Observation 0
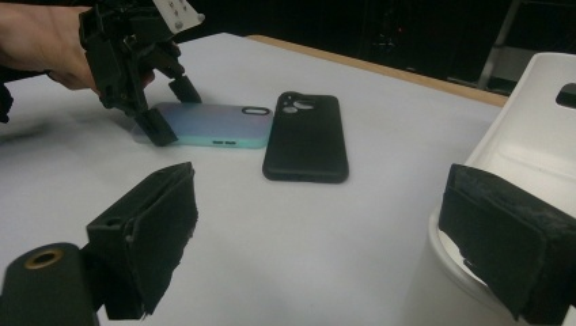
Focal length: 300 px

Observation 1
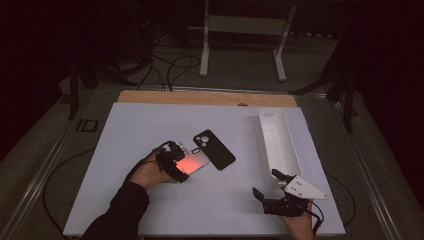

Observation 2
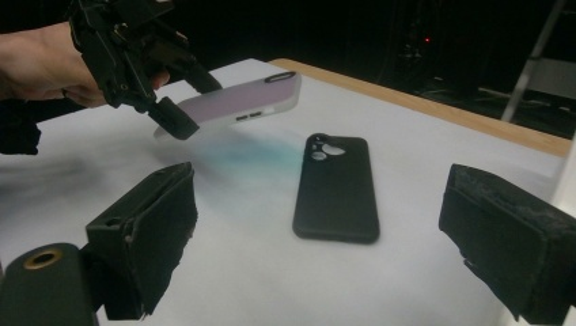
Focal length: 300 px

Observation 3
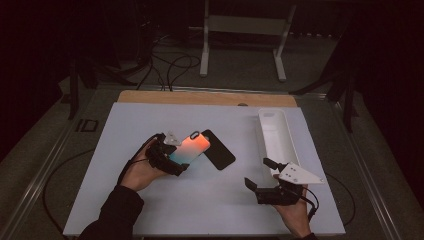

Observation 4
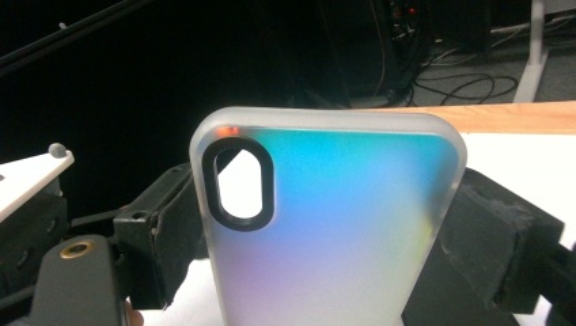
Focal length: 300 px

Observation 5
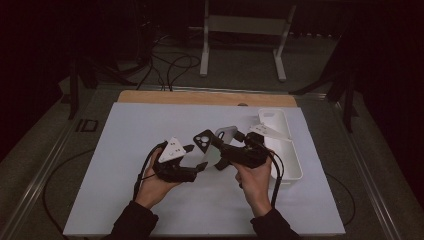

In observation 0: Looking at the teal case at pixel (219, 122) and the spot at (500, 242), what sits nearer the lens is the spot at (500, 242).
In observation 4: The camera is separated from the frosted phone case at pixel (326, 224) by 8.3 centimeters.
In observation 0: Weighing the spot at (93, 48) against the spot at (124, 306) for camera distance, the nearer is the spot at (124, 306).
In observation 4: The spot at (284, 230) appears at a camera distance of 8.4 centimeters.
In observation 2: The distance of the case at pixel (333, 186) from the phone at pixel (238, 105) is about 12.5 centimeters.
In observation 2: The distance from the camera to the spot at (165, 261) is 7.4 centimeters.
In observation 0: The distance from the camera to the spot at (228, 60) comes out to 51.9 centimeters.
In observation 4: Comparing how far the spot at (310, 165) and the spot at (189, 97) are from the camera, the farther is the spot at (189, 97).
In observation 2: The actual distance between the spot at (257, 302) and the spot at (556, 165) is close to 36.5 centimeters.
